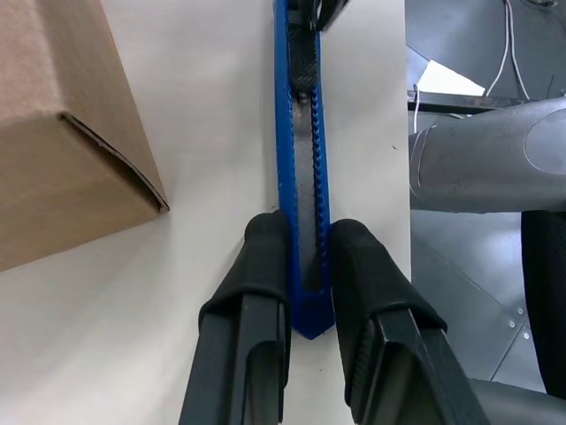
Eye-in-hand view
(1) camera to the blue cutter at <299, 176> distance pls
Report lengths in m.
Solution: 0.108
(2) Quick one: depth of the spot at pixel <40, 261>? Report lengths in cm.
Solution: 10.3
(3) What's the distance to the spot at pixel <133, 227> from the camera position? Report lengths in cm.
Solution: 10.6
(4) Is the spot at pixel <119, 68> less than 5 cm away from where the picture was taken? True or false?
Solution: False
